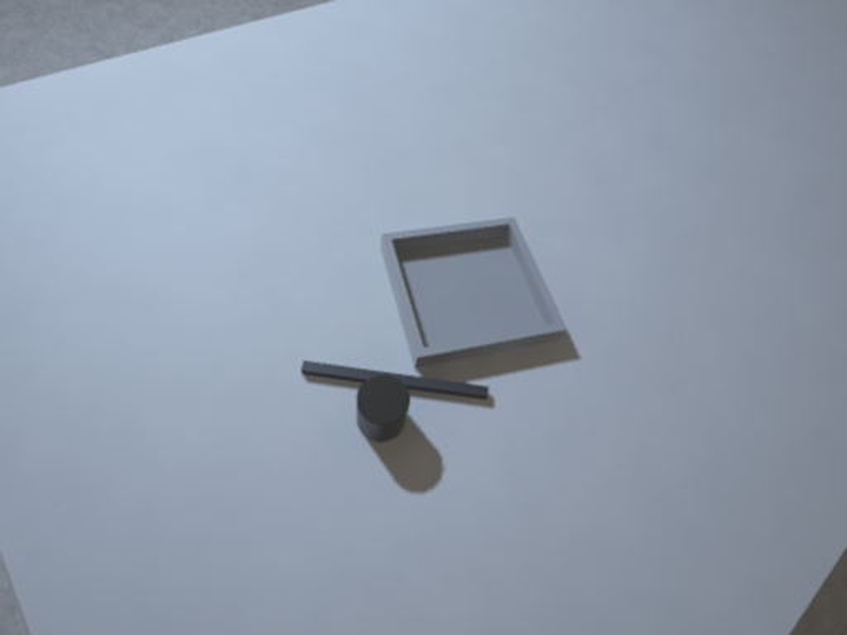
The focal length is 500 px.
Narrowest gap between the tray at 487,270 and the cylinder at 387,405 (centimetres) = 3.0 centimetres
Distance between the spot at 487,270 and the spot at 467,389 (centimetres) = 12.1 centimetres
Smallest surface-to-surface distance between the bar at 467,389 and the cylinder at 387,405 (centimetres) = 0.8 centimetres
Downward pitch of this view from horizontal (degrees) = 57 deg
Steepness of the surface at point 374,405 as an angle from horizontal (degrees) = 0 deg
